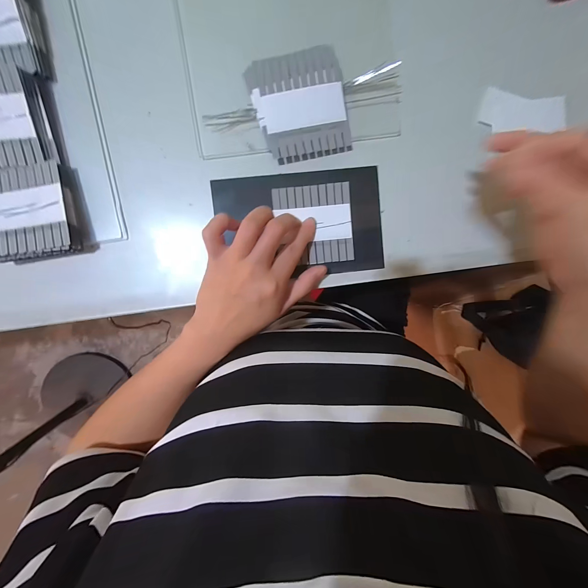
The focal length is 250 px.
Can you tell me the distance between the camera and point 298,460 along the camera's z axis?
17.0 centimetres

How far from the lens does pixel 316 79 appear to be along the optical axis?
242 mm

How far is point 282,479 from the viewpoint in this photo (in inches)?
6.42

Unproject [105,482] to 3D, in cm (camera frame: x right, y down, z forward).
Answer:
(-15.9, 15.8, 21.2)

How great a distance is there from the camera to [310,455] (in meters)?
0.172

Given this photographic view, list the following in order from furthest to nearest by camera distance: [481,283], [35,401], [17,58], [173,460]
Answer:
[35,401]
[481,283]
[17,58]
[173,460]

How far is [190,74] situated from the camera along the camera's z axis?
24.3cm

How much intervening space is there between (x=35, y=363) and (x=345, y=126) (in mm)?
1378

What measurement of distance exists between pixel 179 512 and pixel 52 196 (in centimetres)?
27.9

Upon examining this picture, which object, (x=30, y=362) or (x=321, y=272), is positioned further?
(x=30, y=362)

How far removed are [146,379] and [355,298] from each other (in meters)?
0.381

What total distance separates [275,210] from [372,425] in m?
0.209

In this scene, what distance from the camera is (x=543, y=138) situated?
176 mm

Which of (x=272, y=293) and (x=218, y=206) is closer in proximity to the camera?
(x=272, y=293)

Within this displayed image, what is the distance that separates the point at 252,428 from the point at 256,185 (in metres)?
0.221

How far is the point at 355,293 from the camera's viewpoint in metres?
0.509

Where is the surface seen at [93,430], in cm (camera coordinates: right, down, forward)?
(-21.2, 14.4, 26.8)

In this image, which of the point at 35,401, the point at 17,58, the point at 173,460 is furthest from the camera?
the point at 35,401

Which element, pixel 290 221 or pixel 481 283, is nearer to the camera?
pixel 290 221

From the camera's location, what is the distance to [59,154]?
23.8 cm

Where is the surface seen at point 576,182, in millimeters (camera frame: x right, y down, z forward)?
(186, -74, 166)

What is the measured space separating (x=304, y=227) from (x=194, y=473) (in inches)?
8.52

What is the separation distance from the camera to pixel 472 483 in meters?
0.153
